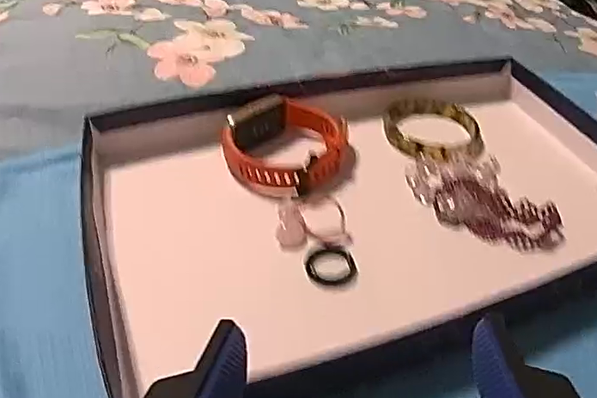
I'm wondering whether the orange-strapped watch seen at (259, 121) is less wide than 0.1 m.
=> yes
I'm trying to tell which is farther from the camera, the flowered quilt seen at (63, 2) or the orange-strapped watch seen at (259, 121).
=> the flowered quilt
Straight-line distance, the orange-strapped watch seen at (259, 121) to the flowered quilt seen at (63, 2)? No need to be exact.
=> approximately 19 in
